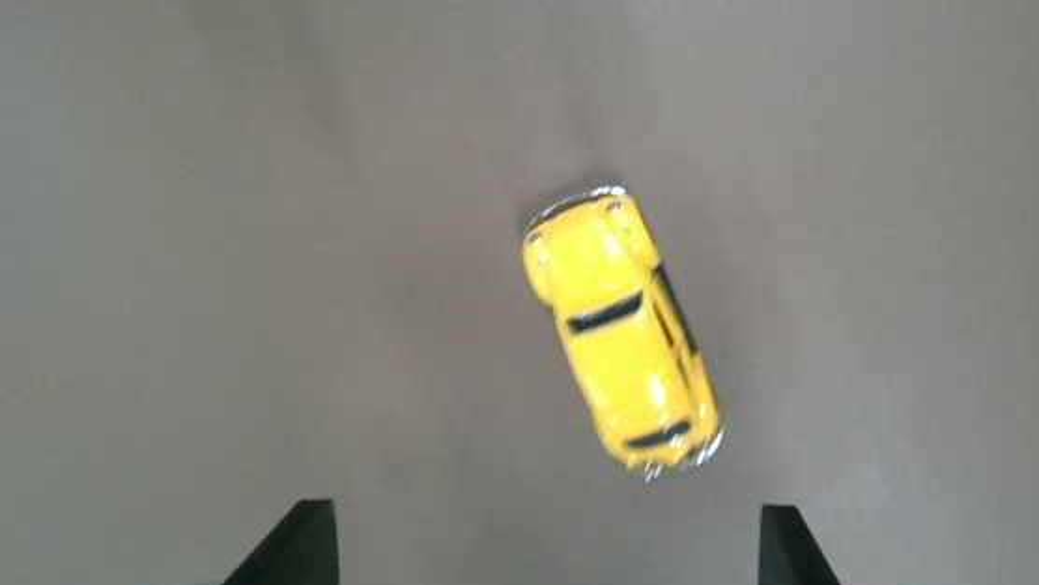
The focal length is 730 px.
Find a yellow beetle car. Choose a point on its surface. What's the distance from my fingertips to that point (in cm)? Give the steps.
Where the fingertips would meet: at (555, 520), depth: about 16.4 cm
Yellow beetle car: at (591, 258), depth: about 25.5 cm
Ahead = object depth - fingertip depth = 25.5 - 16.4 = 9.1 cm
Right of the fingertips: about 0.7 cm
Down from the fingertips: about -5.9 cm
Total distance = sqrt(ahead^2 + right^2 + down^2) = sqrt(9.1^2 + 0.7^2 + (-5.9)^2) = 10.9 cm
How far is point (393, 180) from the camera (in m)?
0.276
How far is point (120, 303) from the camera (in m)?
0.293
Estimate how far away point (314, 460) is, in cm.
30.2
